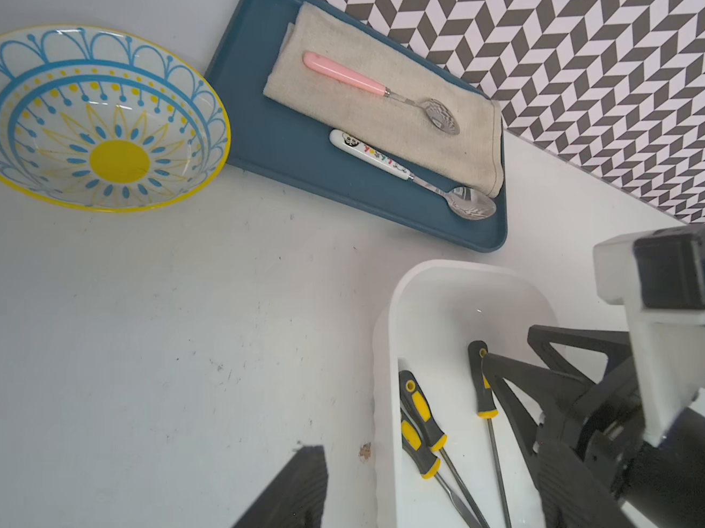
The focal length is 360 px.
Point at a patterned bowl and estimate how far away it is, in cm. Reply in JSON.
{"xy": [79, 110], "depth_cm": 25.1}
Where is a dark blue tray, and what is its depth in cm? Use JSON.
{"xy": [283, 148], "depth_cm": 32.7}
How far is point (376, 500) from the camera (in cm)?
26.1
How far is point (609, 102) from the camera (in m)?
0.491
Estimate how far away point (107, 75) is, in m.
0.251
